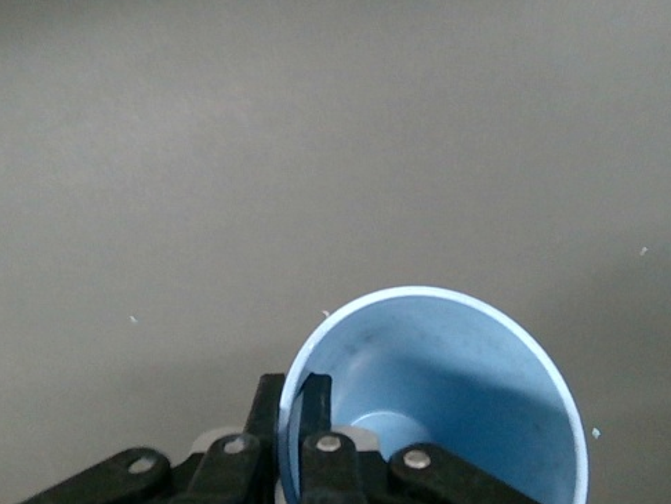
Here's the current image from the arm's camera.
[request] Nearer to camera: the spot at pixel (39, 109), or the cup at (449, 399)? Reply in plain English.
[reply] Comparing the spot at pixel (39, 109) with the cup at (449, 399), the nearer to the camera is the cup at (449, 399).
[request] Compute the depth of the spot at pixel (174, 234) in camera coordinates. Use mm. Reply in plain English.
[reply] Along the camera's viewing axis, the spot at pixel (174, 234) is 476 millimetres out.
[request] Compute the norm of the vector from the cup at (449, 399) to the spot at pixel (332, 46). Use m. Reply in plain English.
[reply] The distance from the cup at (449, 399) to the spot at pixel (332, 46) is 0.323 metres.
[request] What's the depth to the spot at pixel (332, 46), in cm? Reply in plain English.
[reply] The spot at pixel (332, 46) sits 42.7 centimetres from the camera.
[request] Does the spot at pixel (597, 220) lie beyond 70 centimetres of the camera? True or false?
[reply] False
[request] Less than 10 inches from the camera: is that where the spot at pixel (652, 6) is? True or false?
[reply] False
